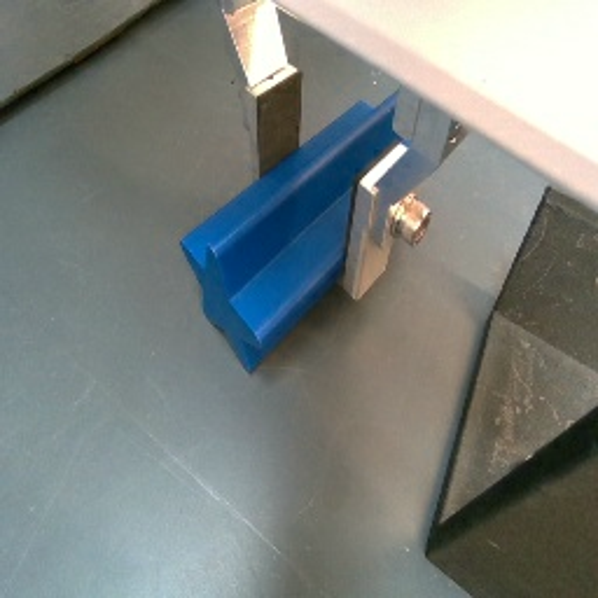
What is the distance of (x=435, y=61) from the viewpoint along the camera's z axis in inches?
2.48

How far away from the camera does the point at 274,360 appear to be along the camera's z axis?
139 millimetres

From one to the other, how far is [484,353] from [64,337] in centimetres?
16.1

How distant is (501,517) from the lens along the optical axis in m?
0.075

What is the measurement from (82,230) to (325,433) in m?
0.127

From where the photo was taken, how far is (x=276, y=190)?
0.137 metres

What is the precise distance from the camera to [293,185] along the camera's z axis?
0.456ft

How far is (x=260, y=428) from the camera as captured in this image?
12.8 cm

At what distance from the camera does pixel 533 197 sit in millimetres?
187

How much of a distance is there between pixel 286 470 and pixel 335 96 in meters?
0.169

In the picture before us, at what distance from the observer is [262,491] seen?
0.388 feet

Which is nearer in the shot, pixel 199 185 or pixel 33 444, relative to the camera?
pixel 33 444

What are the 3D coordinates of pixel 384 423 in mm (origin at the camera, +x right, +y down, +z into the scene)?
(33, 33, 130)

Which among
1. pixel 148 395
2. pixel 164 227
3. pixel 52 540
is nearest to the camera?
pixel 52 540

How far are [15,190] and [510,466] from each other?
226 mm

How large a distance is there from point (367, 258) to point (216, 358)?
63 millimetres

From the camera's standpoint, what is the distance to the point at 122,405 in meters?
0.129

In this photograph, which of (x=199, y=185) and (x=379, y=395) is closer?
(x=379, y=395)

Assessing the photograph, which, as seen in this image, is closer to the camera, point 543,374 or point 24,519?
point 24,519

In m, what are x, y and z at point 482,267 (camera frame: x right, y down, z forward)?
(0.086, -0.012, 0.165)

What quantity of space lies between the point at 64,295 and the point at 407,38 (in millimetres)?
145

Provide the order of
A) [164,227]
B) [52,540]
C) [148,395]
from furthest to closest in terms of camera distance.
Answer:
[164,227] > [148,395] > [52,540]

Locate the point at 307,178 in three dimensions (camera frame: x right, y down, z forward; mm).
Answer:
(6, -36, 142)
